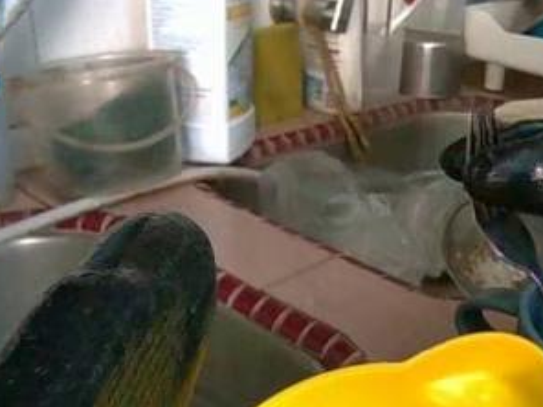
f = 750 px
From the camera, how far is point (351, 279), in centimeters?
45.3 centimeters
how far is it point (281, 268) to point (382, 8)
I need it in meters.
0.468 meters
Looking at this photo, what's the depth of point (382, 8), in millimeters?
834 millimeters
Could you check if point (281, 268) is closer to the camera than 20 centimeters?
no
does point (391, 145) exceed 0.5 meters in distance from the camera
yes
